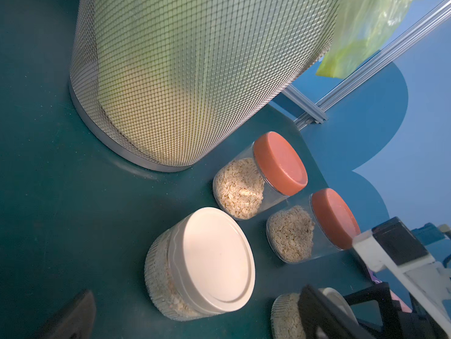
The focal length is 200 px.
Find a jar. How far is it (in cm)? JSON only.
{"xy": [198, 261], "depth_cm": 15.0}
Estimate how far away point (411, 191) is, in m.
0.549
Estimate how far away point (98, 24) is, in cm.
17.0
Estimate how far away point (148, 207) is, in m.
0.230
